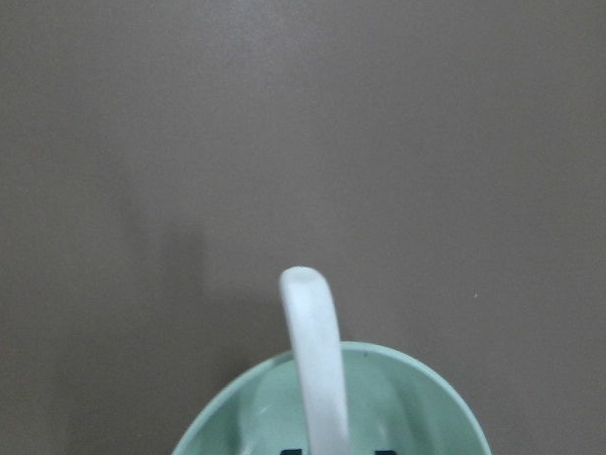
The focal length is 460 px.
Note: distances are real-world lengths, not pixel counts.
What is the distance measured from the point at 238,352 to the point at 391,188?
11.6 centimetres

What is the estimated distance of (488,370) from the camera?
25.1 cm

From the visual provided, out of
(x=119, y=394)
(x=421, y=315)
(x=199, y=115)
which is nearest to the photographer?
(x=119, y=394)

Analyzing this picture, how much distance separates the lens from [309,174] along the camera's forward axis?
0.235 metres

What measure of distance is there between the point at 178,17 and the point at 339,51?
8.4 cm

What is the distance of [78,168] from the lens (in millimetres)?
204

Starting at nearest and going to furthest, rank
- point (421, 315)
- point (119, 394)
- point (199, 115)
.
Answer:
point (119, 394), point (199, 115), point (421, 315)

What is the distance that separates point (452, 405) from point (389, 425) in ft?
0.108

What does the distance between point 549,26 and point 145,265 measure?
0.941ft

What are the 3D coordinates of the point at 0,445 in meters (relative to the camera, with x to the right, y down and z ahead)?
(-0.121, 0.087, 0.183)

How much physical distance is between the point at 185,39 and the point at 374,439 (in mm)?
212

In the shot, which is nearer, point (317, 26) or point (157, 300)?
point (157, 300)

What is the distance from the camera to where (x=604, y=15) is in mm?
312

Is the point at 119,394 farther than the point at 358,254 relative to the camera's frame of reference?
No

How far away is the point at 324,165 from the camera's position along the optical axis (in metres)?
0.238

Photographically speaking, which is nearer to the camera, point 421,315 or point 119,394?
point 119,394

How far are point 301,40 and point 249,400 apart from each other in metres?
0.180

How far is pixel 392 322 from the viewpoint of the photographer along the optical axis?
0.783ft

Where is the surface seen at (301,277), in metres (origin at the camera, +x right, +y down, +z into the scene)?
(0.000, 0.017, 0.156)

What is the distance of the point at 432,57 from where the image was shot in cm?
26.6

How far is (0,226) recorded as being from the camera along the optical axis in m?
0.193

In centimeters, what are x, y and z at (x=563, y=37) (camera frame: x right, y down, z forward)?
(17.0, -12.4, 29.8)

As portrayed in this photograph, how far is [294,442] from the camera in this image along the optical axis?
0.682 ft
